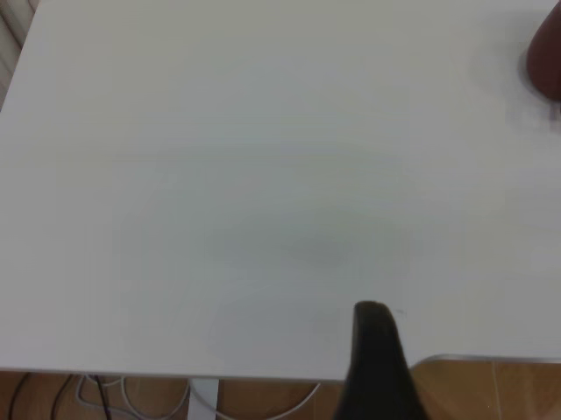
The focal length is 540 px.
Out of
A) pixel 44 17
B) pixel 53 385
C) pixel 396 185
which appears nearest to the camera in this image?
pixel 396 185

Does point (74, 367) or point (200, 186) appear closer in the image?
point (74, 367)

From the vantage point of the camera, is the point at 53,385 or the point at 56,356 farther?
the point at 53,385

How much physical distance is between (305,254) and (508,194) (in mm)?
202

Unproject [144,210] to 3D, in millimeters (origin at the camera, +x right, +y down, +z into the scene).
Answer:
(-134, -6, 506)

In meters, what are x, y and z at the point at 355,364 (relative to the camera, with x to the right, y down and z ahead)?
(0.013, 0.028, 0.100)

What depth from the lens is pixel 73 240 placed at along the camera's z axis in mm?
493

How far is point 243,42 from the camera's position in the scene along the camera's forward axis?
1.962 feet

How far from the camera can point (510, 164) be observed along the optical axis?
0.53 metres

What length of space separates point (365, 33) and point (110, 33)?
0.28 metres

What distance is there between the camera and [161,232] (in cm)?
49.6

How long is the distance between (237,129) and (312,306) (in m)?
0.20

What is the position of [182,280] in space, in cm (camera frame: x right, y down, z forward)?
(-9.2, 5.7, 47.5)

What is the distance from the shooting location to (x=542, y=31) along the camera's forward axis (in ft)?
1.78

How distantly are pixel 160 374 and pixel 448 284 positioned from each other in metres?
0.26

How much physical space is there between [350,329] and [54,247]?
17.32 inches

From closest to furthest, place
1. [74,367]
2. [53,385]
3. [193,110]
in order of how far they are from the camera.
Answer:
[74,367] < [193,110] < [53,385]

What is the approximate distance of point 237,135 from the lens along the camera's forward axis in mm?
544

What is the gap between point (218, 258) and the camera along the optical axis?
484 mm

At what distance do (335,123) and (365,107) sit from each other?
39mm

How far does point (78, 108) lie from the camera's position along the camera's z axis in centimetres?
55.9

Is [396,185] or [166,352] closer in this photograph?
[166,352]

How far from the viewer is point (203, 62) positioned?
0.59 meters
